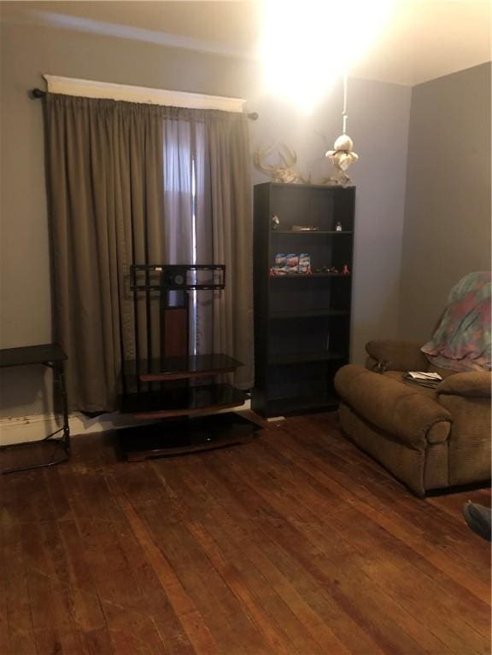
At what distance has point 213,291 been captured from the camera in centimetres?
372

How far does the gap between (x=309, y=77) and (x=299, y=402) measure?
2453mm

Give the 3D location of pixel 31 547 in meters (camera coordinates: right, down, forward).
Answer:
(-0.94, 0.96, 2.30)

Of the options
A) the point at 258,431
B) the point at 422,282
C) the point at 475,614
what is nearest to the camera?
the point at 475,614

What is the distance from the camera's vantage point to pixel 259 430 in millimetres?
3672

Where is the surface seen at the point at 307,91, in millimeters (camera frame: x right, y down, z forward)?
(465, -1774, 3943)

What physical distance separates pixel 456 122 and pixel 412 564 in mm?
3189

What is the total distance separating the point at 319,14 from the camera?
2877 millimetres

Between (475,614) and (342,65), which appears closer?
(475,614)

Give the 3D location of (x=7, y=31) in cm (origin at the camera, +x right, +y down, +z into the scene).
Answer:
(-140, -174, 307)

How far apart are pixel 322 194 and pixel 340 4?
1.51 meters

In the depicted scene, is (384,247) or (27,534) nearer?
(27,534)

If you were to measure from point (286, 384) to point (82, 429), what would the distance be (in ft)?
5.27

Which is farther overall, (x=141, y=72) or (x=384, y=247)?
(x=384, y=247)

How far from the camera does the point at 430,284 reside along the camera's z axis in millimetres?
4309

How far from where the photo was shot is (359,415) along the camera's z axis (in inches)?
129

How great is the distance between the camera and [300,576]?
83.9 inches

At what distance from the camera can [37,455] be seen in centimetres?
323

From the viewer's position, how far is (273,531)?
96.1 inches

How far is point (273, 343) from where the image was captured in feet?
13.5

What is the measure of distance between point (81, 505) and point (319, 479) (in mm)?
1284

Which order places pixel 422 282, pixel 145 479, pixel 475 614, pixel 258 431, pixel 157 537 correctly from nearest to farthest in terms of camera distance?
1. pixel 475 614
2. pixel 157 537
3. pixel 145 479
4. pixel 258 431
5. pixel 422 282

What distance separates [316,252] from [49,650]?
10.4 feet
